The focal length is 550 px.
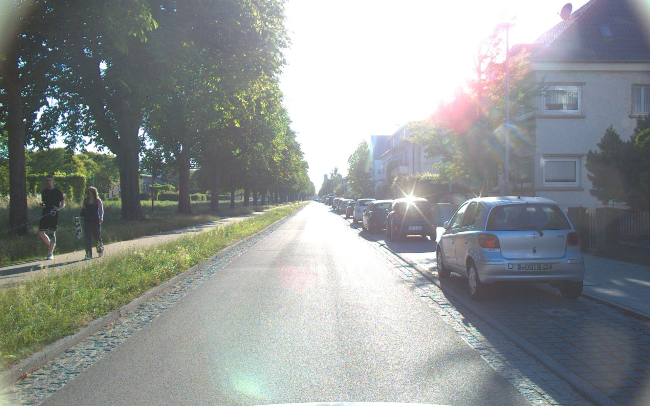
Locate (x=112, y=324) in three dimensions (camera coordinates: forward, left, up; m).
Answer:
(6.73, 2.68, -1.47)

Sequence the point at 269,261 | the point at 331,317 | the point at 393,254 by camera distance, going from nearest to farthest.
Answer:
the point at 331,317
the point at 269,261
the point at 393,254

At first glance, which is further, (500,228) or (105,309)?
(500,228)

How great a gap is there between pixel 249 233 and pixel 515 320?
51.1 ft

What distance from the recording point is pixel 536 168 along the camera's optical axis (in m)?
24.0

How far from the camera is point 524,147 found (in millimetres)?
25673

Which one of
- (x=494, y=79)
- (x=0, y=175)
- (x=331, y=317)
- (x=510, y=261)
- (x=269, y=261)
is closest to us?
(x=331, y=317)

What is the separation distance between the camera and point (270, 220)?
109 ft

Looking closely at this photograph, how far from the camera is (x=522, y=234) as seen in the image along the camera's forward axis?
7.93 meters

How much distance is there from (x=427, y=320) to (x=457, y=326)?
555mm

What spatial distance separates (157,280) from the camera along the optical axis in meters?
9.26

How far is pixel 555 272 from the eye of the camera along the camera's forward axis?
7.48m

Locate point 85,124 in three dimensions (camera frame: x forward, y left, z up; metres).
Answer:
(23.80, 10.67, 3.13)

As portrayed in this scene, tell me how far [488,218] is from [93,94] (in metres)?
20.1

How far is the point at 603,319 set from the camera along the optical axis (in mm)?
6765

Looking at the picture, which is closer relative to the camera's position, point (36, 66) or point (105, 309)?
point (105, 309)

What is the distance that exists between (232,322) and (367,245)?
10926mm

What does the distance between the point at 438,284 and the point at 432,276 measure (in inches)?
32.0

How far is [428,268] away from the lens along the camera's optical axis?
1166cm

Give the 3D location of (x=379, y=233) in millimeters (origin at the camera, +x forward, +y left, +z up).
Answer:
(23148, -2087, -1370)

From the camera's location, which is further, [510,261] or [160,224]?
[160,224]

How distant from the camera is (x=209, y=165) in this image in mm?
50207

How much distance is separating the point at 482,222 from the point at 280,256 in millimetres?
6532
